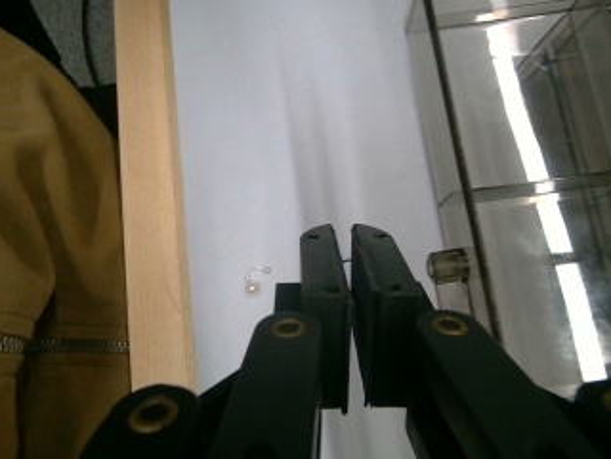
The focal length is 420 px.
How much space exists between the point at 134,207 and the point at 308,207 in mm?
100

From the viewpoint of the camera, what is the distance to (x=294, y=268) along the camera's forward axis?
0.700ft

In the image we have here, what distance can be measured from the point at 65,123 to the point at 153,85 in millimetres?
60

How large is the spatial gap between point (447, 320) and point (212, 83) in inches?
7.94

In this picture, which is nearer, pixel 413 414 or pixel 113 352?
pixel 413 414

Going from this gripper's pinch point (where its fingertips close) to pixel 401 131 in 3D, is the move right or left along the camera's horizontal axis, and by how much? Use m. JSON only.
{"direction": "right", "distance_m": 0.044}

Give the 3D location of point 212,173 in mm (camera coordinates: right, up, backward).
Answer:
(-49, 30, -222)

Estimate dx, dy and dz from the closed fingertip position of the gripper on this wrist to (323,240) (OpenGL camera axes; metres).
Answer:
(-0.005, 0.004, 0.014)

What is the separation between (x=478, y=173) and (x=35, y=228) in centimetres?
23.0

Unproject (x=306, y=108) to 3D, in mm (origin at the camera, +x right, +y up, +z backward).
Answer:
(1, 67, -229)

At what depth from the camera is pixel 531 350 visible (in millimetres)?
209

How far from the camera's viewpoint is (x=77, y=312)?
0.735 ft

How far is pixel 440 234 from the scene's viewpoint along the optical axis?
0.716 ft

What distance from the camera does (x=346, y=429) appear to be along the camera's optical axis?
0.199 m

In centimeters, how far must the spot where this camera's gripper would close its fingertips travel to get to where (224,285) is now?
11.3

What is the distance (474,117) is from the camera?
0.231m

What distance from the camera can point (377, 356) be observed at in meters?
0.077

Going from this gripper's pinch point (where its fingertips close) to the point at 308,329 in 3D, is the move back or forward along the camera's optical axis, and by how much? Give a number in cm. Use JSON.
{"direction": "back", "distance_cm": 4.4}

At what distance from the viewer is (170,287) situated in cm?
22.7

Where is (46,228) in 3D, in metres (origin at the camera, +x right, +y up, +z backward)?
(-0.136, 0.001, -0.217)

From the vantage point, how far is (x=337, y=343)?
7.7 centimetres

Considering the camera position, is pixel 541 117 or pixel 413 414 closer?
pixel 413 414

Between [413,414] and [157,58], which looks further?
[157,58]

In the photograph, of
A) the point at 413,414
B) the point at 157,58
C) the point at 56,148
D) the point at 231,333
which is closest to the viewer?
the point at 413,414

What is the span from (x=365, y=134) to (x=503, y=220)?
0.087 meters

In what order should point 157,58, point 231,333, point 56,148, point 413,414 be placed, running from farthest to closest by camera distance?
1. point 157,58
2. point 56,148
3. point 231,333
4. point 413,414

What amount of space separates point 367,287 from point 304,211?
0.139 meters
